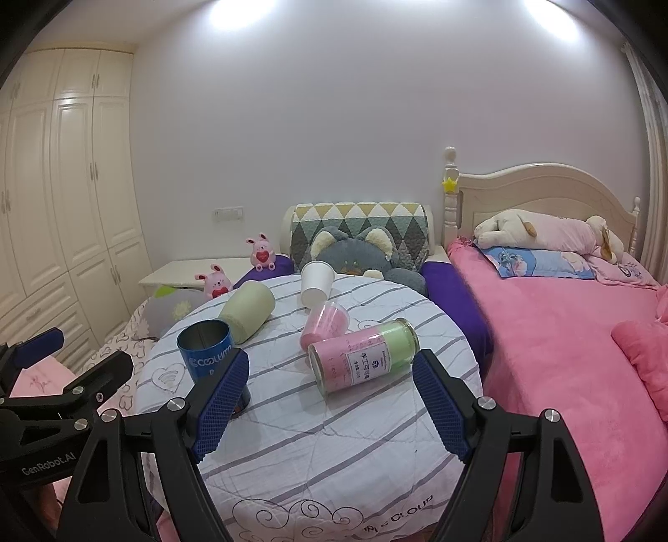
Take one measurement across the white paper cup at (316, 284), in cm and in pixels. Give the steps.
Physical span ≈ 6.0 cm
Opposite edges: (301, 284), (332, 285)
Span in pixels = sqrt((332 - 301)^2 + (285 - 284)^2) = 31 px
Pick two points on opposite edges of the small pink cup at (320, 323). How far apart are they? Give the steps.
Physical span ≈ 7.2 cm
Opposite edges: (302, 331), (347, 312)
Span in pixels = sqrt((347 - 302)^2 + (331 - 312)^2) = 49 px
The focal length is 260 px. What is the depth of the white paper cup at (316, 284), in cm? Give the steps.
Distance from the camera = focal length * physical span / span in pixels = 260 * 6.0 / 31 = 50.3 cm
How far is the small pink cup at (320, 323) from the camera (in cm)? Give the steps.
Distance from the camera = focal length * physical span / span in pixels = 260 * 7.2 / 49 = 38.2 cm
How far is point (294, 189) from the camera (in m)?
1.34
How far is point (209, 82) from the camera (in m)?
1.10
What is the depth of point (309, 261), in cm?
117.6
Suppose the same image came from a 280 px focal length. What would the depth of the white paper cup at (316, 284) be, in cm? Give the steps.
Distance from the camera = focal length * physical span / span in pixels = 280 * 6.0 / 31 = 54.2 cm
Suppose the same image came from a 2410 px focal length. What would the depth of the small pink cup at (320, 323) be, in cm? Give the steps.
Distance from the camera = focal length * physical span / span in pixels = 2410 * 7.2 / 49 = 354.1 cm
